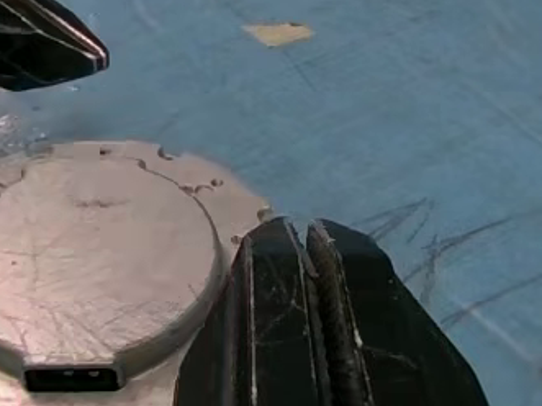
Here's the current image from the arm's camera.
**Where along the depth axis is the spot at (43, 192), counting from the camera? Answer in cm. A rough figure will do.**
13

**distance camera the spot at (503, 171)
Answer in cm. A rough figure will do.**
21

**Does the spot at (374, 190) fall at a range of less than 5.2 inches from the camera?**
Nope.

